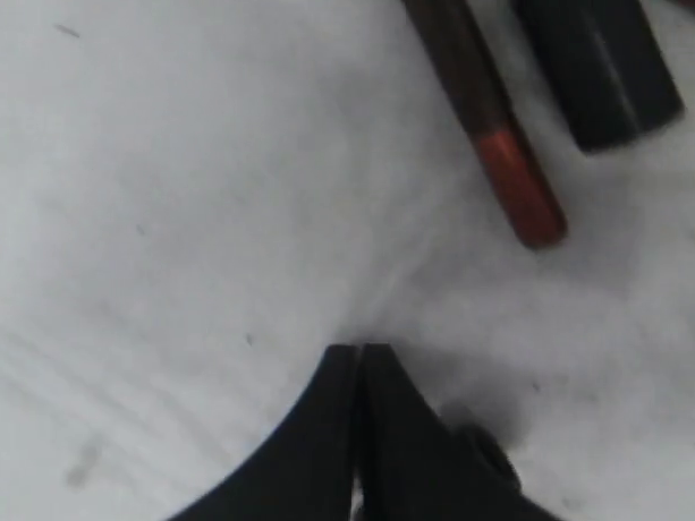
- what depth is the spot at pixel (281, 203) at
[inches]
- Approximately 4.7 inches.
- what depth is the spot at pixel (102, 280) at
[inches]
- Approximately 5.1 inches.
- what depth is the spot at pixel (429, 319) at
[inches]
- Approximately 5.0 inches.
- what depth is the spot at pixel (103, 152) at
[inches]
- Approximately 4.7 inches.
